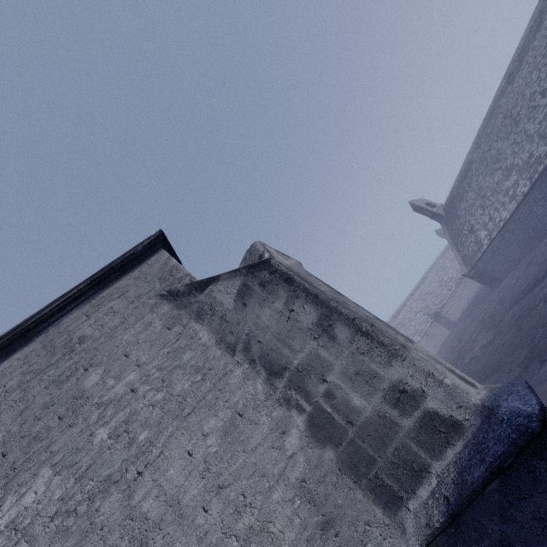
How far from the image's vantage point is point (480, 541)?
6.75 ft

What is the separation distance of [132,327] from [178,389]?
127 centimetres

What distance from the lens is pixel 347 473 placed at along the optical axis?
8.98 feet

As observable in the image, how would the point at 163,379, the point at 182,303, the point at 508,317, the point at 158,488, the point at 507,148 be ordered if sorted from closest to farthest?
the point at 158,488 < the point at 163,379 < the point at 182,303 < the point at 508,317 < the point at 507,148

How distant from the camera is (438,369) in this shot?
2.38 m

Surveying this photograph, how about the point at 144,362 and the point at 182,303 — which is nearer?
the point at 144,362

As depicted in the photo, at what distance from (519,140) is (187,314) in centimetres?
2966

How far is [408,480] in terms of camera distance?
2441 mm

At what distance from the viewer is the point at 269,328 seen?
330 cm

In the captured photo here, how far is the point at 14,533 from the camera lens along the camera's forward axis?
2.78 metres

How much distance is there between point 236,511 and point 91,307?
11.8 ft

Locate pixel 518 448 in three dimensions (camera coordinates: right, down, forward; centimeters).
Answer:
(168, 120, 188)

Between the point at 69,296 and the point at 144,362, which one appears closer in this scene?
the point at 144,362

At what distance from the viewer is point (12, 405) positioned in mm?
3592

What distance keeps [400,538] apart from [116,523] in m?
2.70

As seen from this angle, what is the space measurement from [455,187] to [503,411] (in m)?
36.5

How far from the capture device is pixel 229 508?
106 inches

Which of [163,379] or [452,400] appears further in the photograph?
[163,379]

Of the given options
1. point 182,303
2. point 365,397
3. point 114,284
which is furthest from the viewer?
point 114,284

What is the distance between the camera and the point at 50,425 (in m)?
3.38

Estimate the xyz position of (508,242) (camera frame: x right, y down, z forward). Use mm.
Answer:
(21523, -2852, 25000)

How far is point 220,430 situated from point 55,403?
2265mm

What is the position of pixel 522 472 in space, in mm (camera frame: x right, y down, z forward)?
(1748, 1394, 1919)
